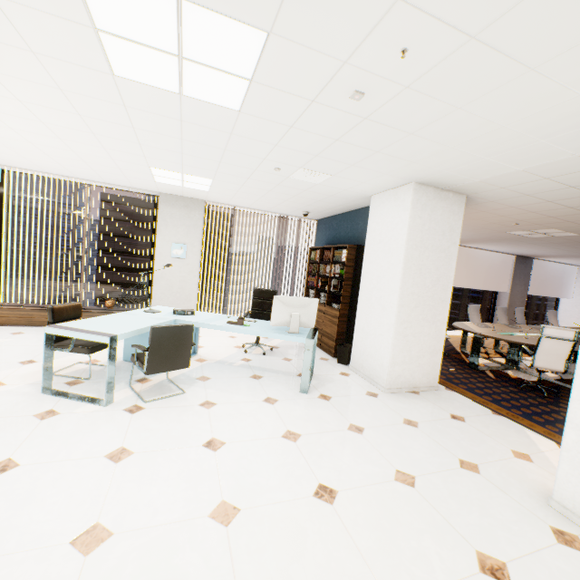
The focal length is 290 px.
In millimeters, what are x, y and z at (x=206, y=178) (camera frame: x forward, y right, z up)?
(4961, -1434, 1899)

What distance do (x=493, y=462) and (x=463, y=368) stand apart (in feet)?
11.3

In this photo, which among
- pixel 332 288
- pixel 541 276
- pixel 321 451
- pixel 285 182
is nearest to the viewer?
pixel 321 451

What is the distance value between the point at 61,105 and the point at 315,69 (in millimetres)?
2625

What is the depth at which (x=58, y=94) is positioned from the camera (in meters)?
2.66

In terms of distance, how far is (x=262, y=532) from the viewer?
1813mm

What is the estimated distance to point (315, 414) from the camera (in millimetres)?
3363

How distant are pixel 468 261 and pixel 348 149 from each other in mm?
81812

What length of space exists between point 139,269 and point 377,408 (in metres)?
62.1

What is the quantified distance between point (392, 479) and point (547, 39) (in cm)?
308

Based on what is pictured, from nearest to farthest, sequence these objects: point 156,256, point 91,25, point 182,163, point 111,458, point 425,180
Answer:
1. point 91,25
2. point 111,458
3. point 425,180
4. point 182,163
5. point 156,256

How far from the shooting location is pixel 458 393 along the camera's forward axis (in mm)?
4484

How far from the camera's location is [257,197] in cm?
590

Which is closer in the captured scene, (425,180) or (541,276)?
(425,180)

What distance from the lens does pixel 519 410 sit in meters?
4.07

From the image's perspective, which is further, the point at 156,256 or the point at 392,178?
the point at 156,256

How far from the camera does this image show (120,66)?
2.15 metres

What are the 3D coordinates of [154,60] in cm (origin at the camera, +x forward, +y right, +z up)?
(204, -95, 162)

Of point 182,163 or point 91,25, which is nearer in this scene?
point 91,25

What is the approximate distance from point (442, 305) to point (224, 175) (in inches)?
156

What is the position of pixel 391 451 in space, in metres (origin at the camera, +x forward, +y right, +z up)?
(2.80, 0.98, -1.56)

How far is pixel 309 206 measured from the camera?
6223 millimetres

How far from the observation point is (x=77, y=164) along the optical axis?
16.2ft
